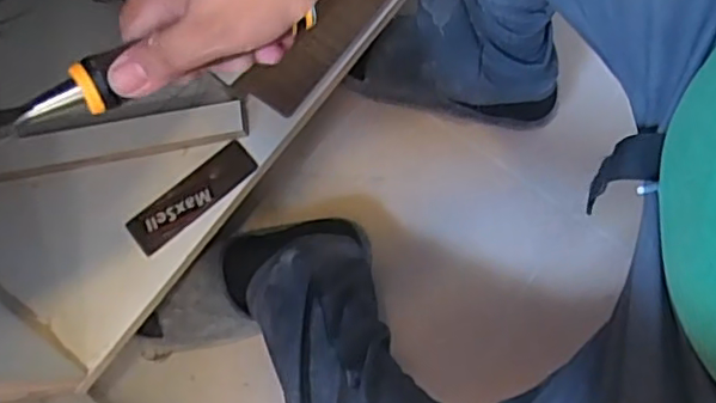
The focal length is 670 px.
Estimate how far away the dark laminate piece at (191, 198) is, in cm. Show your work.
Edges: (135, 242), (249, 154)
True size: about 14.6 cm
Size in the image = sqrt((249 - 135)^2 + (242 - 154)^2) = 144 px
Distance = focal length * true size / size in the image = 670 * 14.6 / 144 = 67.9 cm
